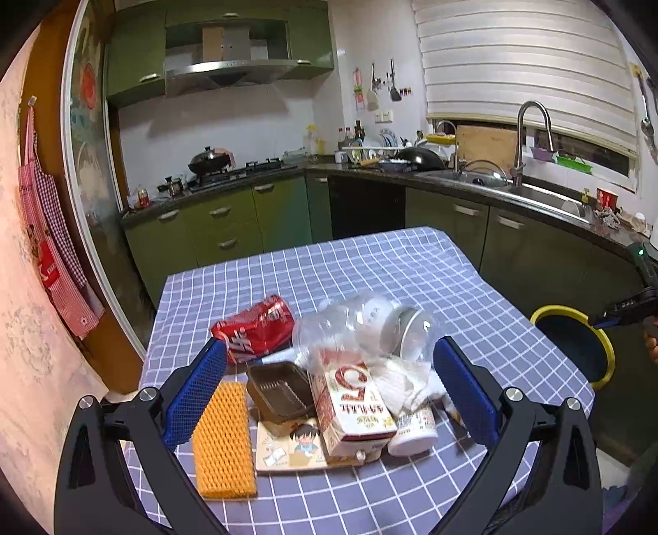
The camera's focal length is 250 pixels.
I'd like the distance from the camera to point <460, 233>. Use cm. Round it. Spell it out. Answer: eighty-seven centimetres
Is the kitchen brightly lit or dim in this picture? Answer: The kitchen is brightly and fairly evenly lit.
how about the milk carton at <354, 403>, is it farther than 30 centimetres from the camera
Reply YES or NO. Answer: NO
How far is the cartoon-printed card at <288, 449> to the crushed red can at <257, 327> in cm? Round it. Spell it out. Answer: fifteen centimetres
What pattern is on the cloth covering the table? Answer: A grid of white lines
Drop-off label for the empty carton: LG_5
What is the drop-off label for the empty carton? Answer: The drop-off label for the empty carton is LG_5.
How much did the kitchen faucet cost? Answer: Can't tell from the photo
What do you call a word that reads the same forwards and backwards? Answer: A word that reads the same both ways is called a palindrome.
I want the one farther from the camera, the crushed red can at <257, 327> or the blue checked table at <411, 264>. Answer: the blue checked table
